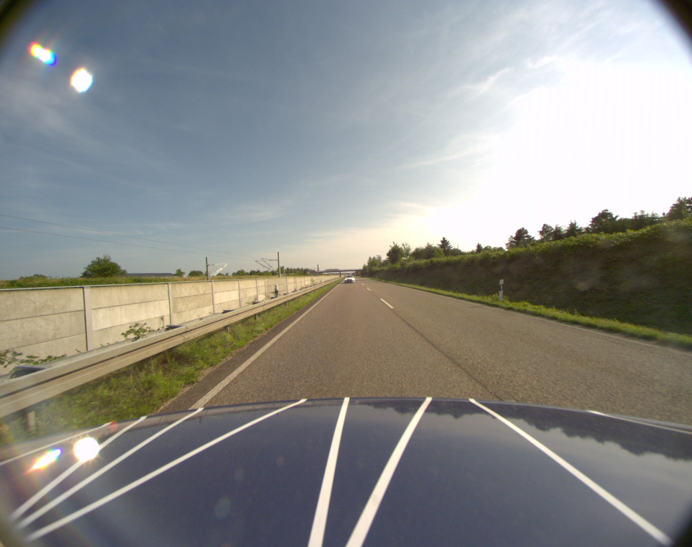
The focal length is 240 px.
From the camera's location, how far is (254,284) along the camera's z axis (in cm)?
2986

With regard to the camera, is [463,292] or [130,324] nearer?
[130,324]

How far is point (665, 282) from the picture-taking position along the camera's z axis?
7.96 meters

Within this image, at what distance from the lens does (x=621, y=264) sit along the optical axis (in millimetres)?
9932

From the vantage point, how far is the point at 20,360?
8689mm

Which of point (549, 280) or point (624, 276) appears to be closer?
point (624, 276)

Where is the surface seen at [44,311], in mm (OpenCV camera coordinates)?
(-11784, 1352, 9449)

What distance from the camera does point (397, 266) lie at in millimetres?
56144

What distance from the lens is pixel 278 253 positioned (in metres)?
41.5

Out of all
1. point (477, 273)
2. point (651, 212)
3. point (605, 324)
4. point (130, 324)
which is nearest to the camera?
point (605, 324)

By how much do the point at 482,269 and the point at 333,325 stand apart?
1743 cm

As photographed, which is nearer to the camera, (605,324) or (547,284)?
(605,324)

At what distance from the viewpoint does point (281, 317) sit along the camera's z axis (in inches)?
351

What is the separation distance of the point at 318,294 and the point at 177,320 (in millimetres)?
9682

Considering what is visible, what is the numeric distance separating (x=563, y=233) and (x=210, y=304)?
82223mm

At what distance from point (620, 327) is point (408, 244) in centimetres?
4338

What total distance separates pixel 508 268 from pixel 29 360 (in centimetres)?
2467

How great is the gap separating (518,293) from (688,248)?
590 centimetres

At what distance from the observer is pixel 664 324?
6774 millimetres

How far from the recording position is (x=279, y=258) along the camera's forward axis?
41.6 meters

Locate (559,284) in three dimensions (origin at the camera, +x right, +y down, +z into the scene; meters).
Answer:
(10.17, 0.41, 11.67)

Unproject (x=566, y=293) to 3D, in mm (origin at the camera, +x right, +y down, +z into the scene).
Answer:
(9694, 747, 10747)

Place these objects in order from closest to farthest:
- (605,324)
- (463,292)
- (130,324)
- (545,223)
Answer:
1. (605,324)
2. (130,324)
3. (463,292)
4. (545,223)
